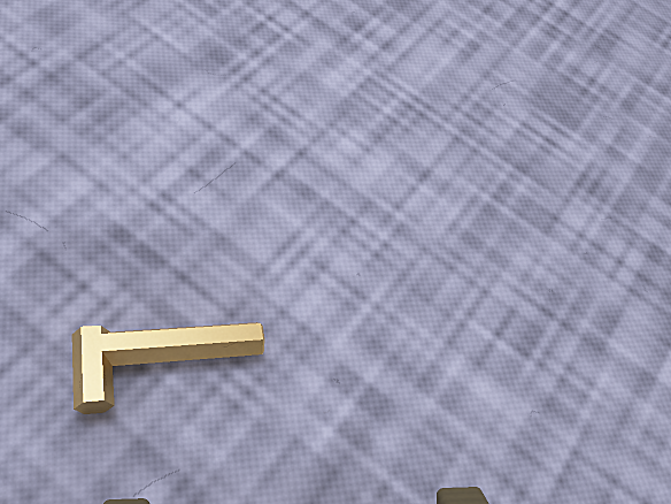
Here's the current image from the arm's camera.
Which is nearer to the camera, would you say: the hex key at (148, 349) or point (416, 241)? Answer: The hex key at (148, 349)
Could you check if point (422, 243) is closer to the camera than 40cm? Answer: Yes
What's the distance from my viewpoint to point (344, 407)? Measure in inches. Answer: Roughly 7.5in
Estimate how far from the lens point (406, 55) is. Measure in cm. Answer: Roughly 26.5cm
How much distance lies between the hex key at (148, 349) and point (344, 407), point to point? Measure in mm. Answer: Roughly 49mm
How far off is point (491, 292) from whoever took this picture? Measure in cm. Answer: Roughly 22.0cm
